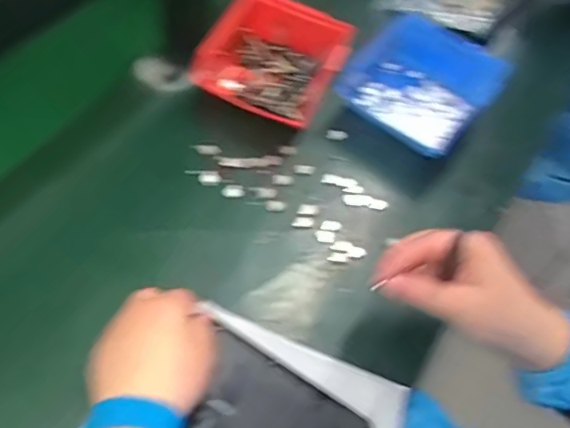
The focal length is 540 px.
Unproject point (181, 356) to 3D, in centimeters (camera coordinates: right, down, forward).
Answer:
(-6.9, 9.3, 35.5)

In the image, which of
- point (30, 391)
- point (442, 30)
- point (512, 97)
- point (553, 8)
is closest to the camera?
point (30, 391)

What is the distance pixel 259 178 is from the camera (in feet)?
1.671

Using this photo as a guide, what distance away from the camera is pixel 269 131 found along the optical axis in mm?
530

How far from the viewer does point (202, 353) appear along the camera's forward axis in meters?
0.370

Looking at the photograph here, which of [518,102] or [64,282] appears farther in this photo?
[518,102]

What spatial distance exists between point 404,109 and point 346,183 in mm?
120

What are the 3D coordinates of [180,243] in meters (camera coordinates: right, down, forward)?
(-0.099, 0.027, 0.497)

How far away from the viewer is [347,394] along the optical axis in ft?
1.365

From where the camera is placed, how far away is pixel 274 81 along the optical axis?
56.6 cm

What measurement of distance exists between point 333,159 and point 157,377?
0.285 metres

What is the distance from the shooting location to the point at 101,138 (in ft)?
1.550

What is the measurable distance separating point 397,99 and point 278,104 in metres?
0.134

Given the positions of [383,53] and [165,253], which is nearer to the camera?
[165,253]

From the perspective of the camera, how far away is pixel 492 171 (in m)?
0.563

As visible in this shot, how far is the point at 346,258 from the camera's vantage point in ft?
1.580

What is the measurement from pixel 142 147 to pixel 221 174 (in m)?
0.078

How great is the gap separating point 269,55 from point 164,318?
0.326 meters

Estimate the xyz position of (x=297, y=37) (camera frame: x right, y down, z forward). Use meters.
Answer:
(0.013, -0.190, 0.565)

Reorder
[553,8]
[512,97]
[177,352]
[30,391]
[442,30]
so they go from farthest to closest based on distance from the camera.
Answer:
[512,97], [553,8], [442,30], [30,391], [177,352]

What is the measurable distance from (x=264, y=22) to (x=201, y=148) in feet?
0.553

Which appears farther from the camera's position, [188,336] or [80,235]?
[80,235]

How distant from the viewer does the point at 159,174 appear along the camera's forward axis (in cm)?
48.9
